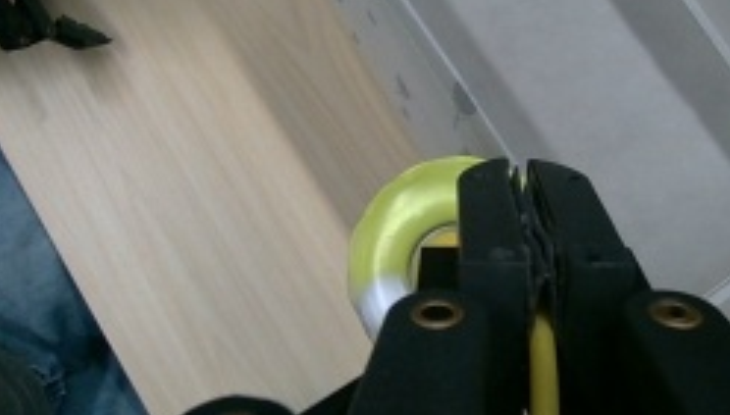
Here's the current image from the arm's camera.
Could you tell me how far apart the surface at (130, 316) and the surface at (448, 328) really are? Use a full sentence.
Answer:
The surface at (130, 316) and the surface at (448, 328) sit about 18.7 inches from each other.
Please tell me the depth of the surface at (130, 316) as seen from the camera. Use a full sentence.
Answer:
Seen from the camera, the surface at (130, 316) lies at a depth of 19.9 inches.
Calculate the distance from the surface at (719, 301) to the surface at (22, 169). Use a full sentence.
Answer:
The surface at (719, 301) and the surface at (22, 169) sit about 21.6 inches from each other.
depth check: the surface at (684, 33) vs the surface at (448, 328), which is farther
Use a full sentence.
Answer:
Of the surface at (684, 33) and the surface at (448, 328), the one farther from the camera is the surface at (684, 33).
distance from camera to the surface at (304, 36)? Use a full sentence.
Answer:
The distance between the lens and the surface at (304, 36) is 20.9 inches.
